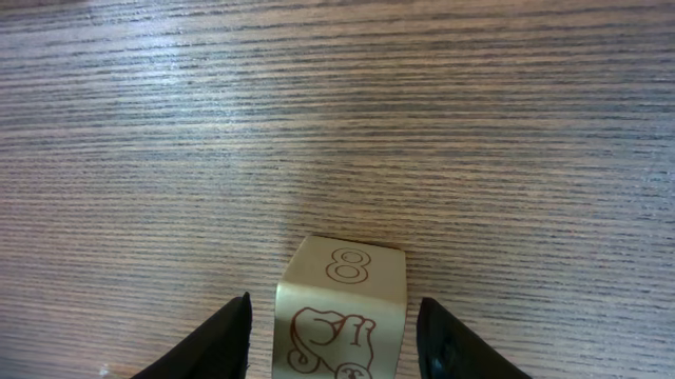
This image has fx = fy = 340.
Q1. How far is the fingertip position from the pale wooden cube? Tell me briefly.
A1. 2.0 centimeters, roughly.

